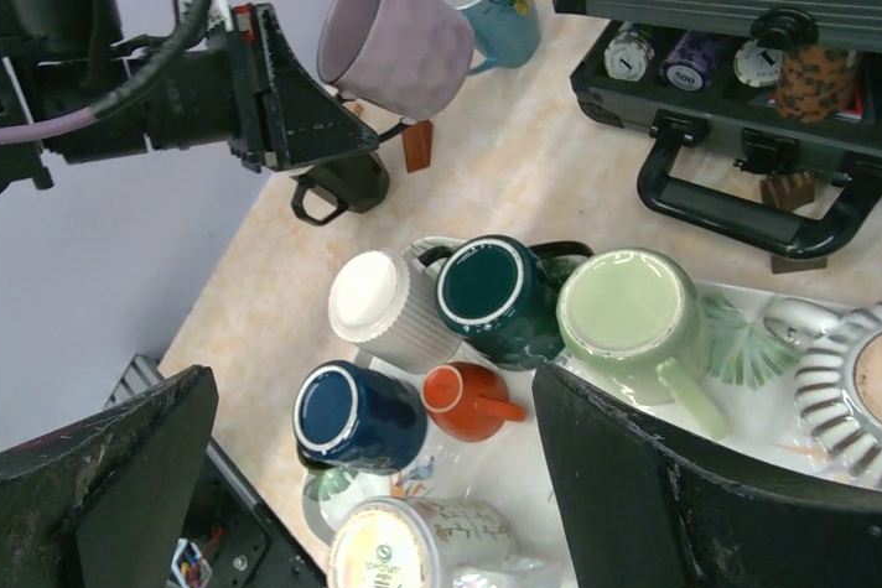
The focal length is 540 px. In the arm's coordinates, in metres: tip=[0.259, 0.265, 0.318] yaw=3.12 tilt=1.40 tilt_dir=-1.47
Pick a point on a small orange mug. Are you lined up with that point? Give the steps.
Small orange mug: pixel (470, 409)
Where the gripper would land if it went straight down: (617, 503)
Gap right in the picture ≈ -0.085 m
Gap up in the picture ≈ 0.069 m
Picture right, in the arm's axes = (cos(yaw), sin(yaw)) = (cos(3.12), sin(3.12)) = (-1.000, 0.022)
Picture up, in the arm's axes = (-sin(yaw), cos(yaw)) = (-0.022, -1.000)
Move = gap right × picture right + gap up × picture up = -0.085 × (-1.000, 0.022) + 0.069 × (-0.022, -1.000) = (0.083, -0.071) m
Target = tip + move = (0.259, 0.265) + (0.083, -0.071) = (0.342, 0.194) m
Distance to move = √(0.083² + (-0.071)²) = 0.109 m
Lined up (within 0.02 m)? 0.109 ≥ 0.02, so no
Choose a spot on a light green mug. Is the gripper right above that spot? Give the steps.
Light green mug: pixel (629, 315)
Where the gripper would land if it went straight down: (617, 503)
Gap right in the picture ≈ 0.046 m
Gap up in the picture ≈ 0.094 m
Picture right, in the arm's axes = (cos(yaw), sin(yaw)) = (cos(3.12), sin(3.12)) = (-1.000, 0.022)
Picture up, in the arm's axes = (-sin(yaw), cos(yaw)) = (-0.022, -1.000)
Move = gap right × picture right + gap up × picture up = 0.046 × (-1.000, 0.022) + 0.094 × (-0.022, -1.000) = (-0.048, -0.093) m
Target = tip + move = (0.259, 0.265) + (-0.048, -0.093) = (0.211, 0.172) m
Distance to move = √((-0.048)² + (-0.093)²) = 0.105 m
Lined up (within 0.02 m)? 0.105 ≥ 0.02, so no
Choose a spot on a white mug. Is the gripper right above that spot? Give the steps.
White mug: pixel (385, 321)
Where the gripper would land if it went straight down: (617, 503)
Gap right in the picture ≈ -0.128 m
Gap up in the picture ≈ 0.134 m
Picture right, in the arm's axes = (cos(yaw), sin(yaw)) = (cos(3.12), sin(3.12)) = (-1.000, 0.022)
Picture up, in the arm's axes = (-sin(yaw), cos(yaw)) = (-0.022, -1.000)
Move = gap right × picture right + gap up × picture up = -0.128 × (-1.000, 0.022) + 0.134 × (-0.022, -1.000) = (0.125, -0.137) m
Target = tip + move = (0.259, 0.265) + (0.125, -0.137) = (0.384, 0.128) m
Distance to move = √(0.125² + (-0.137)²) = 0.185 m
Lined up (within 0.02 m)? 0.185 ≥ 0.02, so no
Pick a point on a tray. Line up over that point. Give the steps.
Tray: pixel (491, 471)
Where the gripper would land if it went straight down: (617, 503)
Gap right in the picture ≈ -0.091 m
Gap up in the picture ≈ 0.031 m
Picture right, in the arm's axes = (cos(yaw), sin(yaw)) = (cos(3.12), sin(3.12)) = (-1.000, 0.022)
Picture up, in the arm's axes = (-sin(yaw), cos(yaw)) = (-0.022, -1.000)
Move = gap right × picture right + gap up × picture up = -0.091 × (-1.000, 0.022) + 0.031 × (-0.022, -1.000) = (0.090, -0.033) m
Target = tip + move = (0.259, 0.265) + (0.090, -0.033) = (0.349, 0.232) m
Distance to move = √(0.090² + (-0.033)²) = 0.096 m
Lined up already (within 0.02 m)? 0.096 ≥ 0.02, so no
